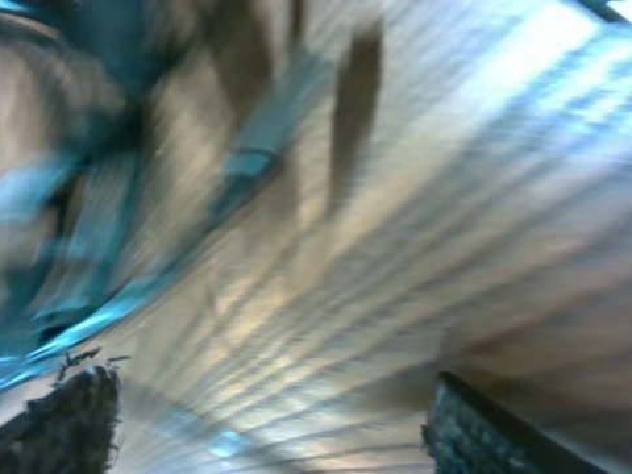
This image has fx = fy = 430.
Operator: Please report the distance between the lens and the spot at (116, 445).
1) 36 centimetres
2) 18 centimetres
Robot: 1
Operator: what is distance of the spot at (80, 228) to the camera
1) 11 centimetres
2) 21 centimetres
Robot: 2
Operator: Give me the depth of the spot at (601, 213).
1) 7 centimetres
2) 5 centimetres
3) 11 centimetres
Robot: 1
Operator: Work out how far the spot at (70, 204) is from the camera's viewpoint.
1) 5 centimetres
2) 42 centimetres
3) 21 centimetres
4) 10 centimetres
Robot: 3
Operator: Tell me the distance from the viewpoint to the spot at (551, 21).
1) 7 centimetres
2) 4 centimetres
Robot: 1
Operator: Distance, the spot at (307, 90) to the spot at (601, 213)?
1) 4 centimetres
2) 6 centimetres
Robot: 2
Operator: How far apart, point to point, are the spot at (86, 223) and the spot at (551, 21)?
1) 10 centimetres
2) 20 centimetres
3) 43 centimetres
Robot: 2
